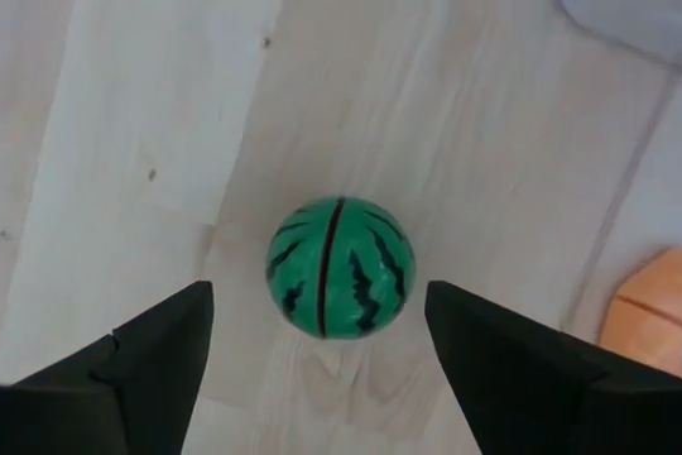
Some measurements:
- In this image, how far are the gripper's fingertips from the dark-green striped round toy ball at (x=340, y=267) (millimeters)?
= 48
